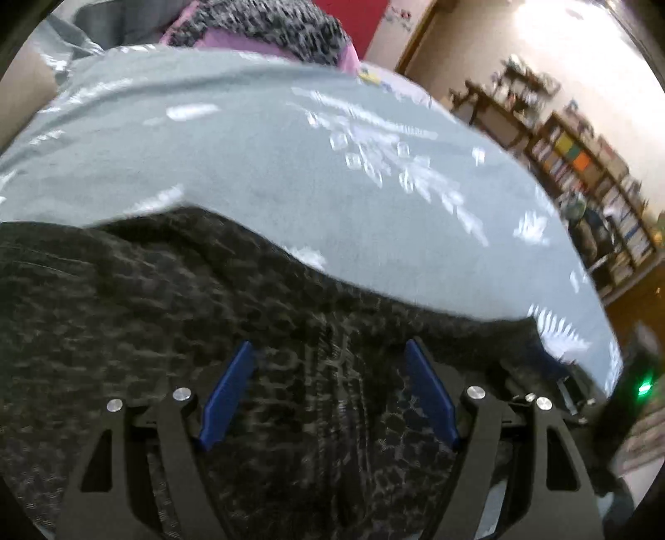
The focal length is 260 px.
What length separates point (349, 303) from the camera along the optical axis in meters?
0.162

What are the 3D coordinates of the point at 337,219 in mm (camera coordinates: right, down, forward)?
(7, -50, 230)

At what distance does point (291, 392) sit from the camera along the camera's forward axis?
4.78 inches

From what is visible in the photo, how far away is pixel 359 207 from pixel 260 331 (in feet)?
0.552

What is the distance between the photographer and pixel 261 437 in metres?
0.100

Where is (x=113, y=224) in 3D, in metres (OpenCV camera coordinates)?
(-0.140, -0.032, 0.120)

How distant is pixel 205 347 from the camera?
0.372 ft

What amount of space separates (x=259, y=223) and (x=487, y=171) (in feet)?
1.867

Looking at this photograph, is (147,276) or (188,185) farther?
(188,185)

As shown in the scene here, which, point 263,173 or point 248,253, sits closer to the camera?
point 248,253

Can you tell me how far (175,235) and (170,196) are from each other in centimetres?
6.8

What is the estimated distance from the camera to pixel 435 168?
0.393m

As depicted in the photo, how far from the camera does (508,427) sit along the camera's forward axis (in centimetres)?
5.7

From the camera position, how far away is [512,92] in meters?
1.727

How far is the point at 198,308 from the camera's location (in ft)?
0.393

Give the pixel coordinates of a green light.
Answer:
(642,389)

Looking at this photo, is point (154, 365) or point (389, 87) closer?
point (154, 365)

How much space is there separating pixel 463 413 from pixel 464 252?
0.849ft
